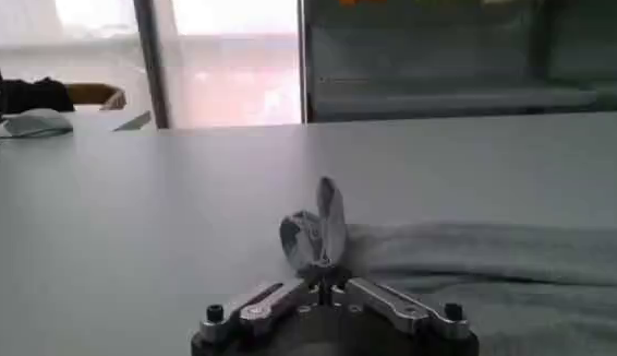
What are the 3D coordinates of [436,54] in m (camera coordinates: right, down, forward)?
(0.505, -0.487, 1.434)

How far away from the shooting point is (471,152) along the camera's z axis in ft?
1.478

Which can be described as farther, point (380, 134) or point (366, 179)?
point (380, 134)

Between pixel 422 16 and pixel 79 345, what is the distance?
149.3cm

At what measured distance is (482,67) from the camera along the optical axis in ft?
4.784

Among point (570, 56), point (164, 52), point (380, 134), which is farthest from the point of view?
point (164, 52)

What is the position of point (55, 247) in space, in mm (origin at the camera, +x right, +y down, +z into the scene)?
(-198, 54, 273)

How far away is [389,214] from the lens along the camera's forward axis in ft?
1.011

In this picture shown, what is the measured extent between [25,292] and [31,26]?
1.876m

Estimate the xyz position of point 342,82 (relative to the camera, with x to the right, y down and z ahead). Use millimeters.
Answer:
(132, -366, 1393)

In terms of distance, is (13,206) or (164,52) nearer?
(13,206)

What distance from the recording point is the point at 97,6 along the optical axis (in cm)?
155.8

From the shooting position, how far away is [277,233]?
285mm

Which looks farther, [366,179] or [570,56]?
[570,56]

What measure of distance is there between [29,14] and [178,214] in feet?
6.006

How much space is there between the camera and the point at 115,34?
5.250 ft

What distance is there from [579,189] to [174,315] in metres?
0.370

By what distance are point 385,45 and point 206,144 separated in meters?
1.109

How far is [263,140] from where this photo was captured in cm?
52.7

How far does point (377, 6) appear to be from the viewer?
1360mm

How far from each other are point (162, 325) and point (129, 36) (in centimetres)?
173.8

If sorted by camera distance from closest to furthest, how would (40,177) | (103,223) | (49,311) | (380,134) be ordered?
(49,311), (103,223), (40,177), (380,134)

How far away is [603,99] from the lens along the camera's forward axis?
3.729ft
